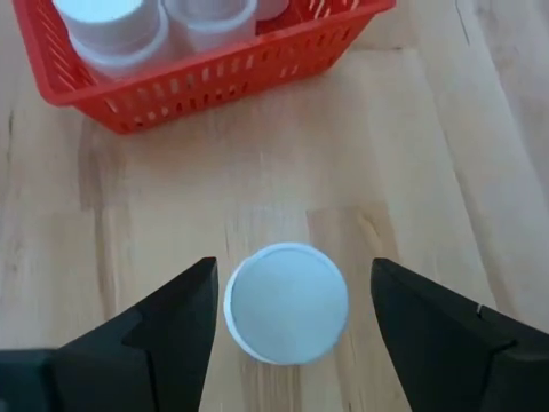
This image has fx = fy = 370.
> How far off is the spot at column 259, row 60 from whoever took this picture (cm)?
The camera is 17.9 cm from the spot at column 259, row 60.
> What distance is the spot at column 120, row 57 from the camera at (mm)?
156 mm from the camera.
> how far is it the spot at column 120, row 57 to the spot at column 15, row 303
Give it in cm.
Approximately 12.9 cm.
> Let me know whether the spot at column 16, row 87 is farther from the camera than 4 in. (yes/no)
Yes.
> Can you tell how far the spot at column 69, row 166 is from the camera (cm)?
Maybe 20.0 cm.
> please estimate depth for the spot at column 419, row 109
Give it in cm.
Somewhere near 23.7 cm.
